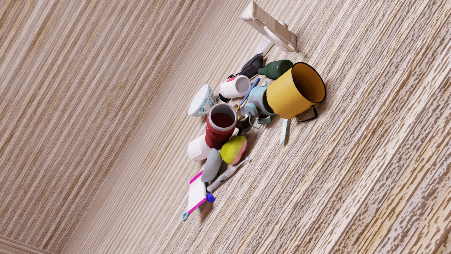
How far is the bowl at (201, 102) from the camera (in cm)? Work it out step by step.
Edge pixels: (210, 87), (188, 115)
Actual size ≈ 14.4 cm
Size in pixels = √((210 − 188)² + (115 − 87)²) = 36 px
Focal length ≈ 320 px
Distance = focal length × actual size ÷ size in pixels = 320 × 14.4 ÷ 36 = 128.0 cm
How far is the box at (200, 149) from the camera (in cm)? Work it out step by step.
Edge pixels: (189, 157), (211, 148)
Actual size ≈ 8.2 cm
Size in pixels = √((211 − 189)² + (157 − 148)²) = 24 px
Distance = focal length × actual size ÷ size in pixels = 320 × 8.2 ÷ 24 = 109.3 cm
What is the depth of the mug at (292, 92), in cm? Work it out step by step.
Edge pixels: (266, 92), (326, 92)
Actual size ≈ 13.5 cm
Size in pixels = 326 − 266 = 60 px
Distance = focal length × actual size ÷ size in pixels = 320 × 13.5 ÷ 60 = 72.0 cm
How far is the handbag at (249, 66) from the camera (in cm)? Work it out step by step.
Edge pixels: (260, 53), (240, 75)
Actual size ≈ 10.3 cm
Size in pixels = √((260 − 240)² + (75 − 53)²) = 30 px
Distance = focal length × actual size ÷ size in pixels = 320 × 10.3 ÷ 30 = 109.9 cm
